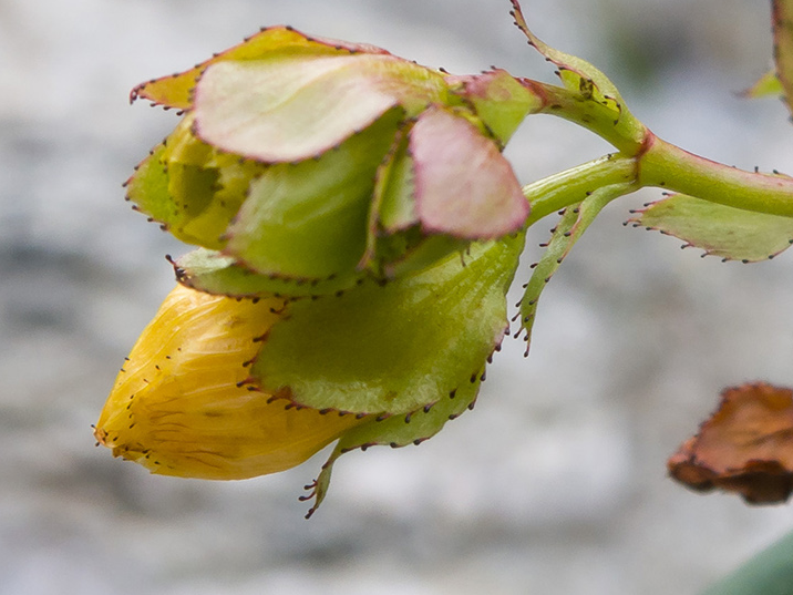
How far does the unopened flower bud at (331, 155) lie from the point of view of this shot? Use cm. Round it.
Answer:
The unopened flower bud at (331, 155) sits about 5 centimetres away.
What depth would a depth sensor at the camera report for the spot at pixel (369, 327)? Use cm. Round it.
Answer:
That's 6 centimetres.
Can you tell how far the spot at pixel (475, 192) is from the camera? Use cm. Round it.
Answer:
Estimated at 5 centimetres.
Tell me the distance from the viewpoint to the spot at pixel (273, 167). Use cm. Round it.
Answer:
Its depth is about 5 centimetres.
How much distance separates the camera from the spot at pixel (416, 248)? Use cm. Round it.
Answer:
Estimated at 5 centimetres.
